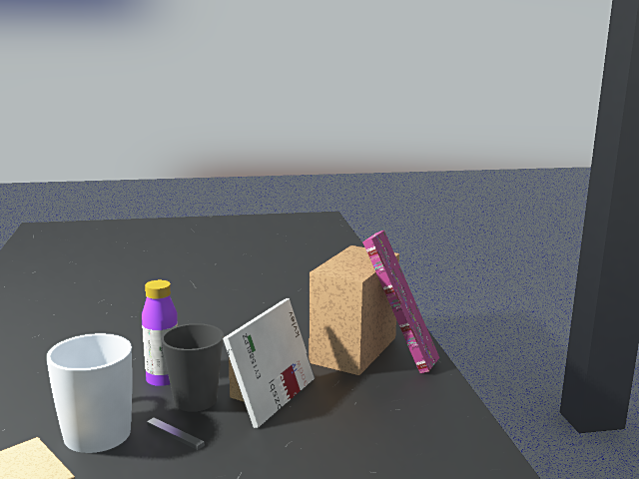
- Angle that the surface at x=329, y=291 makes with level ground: 90 deg
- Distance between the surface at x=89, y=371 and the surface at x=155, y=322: 154 mm
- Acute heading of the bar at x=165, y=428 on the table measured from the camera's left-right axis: 36 deg
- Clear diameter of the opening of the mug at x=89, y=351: 79 mm
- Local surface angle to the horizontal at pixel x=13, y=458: 0 deg
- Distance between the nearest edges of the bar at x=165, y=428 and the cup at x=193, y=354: 35 mm
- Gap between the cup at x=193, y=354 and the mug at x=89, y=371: 43 mm
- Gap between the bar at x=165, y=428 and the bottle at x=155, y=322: 82 mm
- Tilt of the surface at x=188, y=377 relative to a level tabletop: 83 deg
